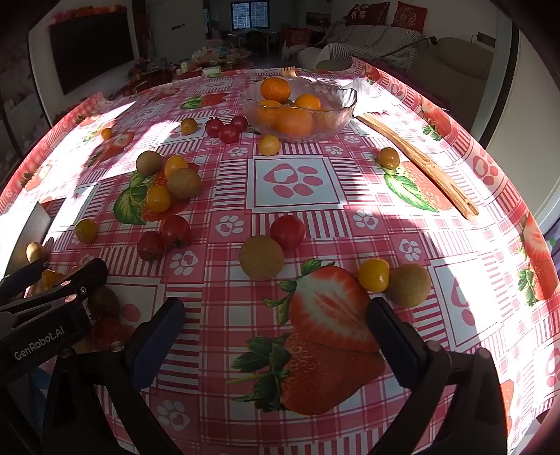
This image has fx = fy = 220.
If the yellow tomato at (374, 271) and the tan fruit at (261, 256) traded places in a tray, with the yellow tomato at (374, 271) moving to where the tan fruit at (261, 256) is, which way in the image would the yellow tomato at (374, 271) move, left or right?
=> left
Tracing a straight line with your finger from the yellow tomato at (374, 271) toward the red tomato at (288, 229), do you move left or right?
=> left
